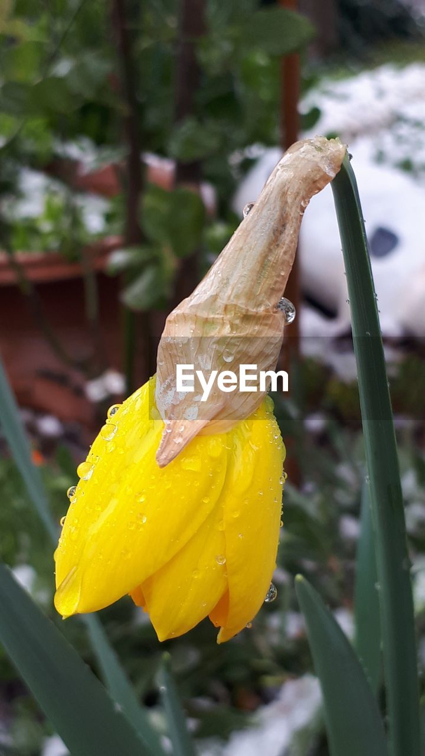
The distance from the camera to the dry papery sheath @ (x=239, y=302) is 14.0 centimeters.
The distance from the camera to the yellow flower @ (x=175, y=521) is 13.6 centimeters.
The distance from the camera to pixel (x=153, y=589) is 13.9 centimeters.
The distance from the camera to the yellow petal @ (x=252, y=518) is 13.8 centimeters.
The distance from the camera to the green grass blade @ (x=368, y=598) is 20.5 centimeters.
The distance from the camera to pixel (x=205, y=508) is 13.9 centimeters.
